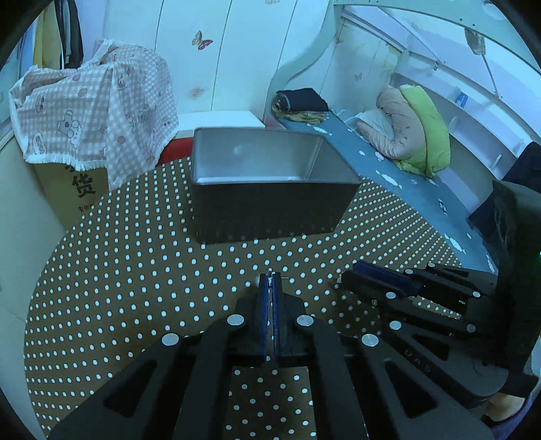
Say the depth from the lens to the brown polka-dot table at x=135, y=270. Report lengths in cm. 14.5
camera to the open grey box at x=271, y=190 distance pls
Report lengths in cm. 14.9
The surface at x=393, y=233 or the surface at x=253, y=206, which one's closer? surface at x=253, y=206
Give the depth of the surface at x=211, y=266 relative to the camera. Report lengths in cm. 16.5
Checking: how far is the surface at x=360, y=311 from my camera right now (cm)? 16.0
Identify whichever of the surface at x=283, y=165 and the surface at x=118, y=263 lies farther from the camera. surface at x=283, y=165
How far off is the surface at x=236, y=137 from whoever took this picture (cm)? 20.0
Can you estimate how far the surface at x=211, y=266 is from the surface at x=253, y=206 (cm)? 6.0
